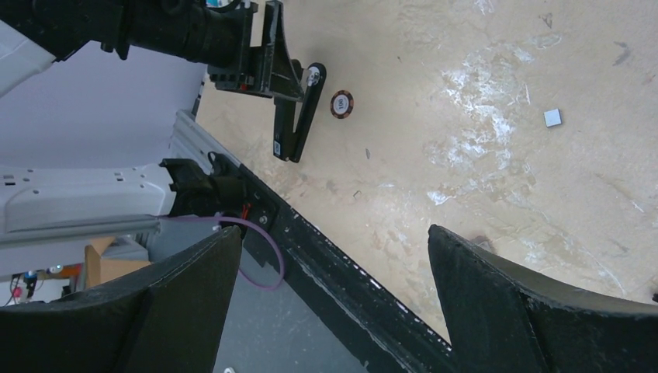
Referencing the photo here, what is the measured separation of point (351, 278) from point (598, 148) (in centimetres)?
31.9

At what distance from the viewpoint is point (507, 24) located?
342mm

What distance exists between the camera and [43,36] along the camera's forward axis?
0.266 meters

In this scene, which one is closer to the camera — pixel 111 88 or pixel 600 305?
pixel 600 305

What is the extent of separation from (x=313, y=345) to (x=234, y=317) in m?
0.205

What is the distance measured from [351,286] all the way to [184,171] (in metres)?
0.305

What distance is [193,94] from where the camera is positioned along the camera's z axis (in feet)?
2.513

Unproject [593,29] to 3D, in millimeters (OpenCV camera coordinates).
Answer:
(231, -144, 299)

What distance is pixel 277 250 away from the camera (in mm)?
559

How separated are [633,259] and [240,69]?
16.47 inches

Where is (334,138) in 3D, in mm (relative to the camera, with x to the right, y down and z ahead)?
(-1, -76, 489)

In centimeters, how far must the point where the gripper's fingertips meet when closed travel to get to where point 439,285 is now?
4.7

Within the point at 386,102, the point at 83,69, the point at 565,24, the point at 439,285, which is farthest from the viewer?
the point at 83,69

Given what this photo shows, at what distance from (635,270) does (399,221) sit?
22.7 centimetres

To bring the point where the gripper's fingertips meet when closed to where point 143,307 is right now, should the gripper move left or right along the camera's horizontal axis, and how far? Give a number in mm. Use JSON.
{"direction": "left", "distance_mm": 41}

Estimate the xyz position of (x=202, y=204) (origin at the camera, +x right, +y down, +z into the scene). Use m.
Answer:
(-0.206, 0.021, 0.523)

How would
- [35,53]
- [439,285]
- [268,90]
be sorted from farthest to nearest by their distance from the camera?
[268,90] → [35,53] → [439,285]

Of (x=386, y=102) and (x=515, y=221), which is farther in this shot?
(x=386, y=102)

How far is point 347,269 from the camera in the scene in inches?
18.88

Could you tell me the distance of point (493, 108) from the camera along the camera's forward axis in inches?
13.90

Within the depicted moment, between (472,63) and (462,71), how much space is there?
0.013 m

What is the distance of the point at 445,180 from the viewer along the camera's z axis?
38.9 centimetres

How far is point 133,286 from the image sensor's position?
8.0 centimetres

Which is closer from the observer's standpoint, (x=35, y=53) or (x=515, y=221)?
(x=35, y=53)

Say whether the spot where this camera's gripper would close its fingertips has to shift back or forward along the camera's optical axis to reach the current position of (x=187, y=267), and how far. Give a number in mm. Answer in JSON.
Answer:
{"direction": "back", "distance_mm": 52}

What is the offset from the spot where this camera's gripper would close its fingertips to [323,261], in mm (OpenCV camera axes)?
(-16, 79, 359)

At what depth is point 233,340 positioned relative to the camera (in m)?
0.653
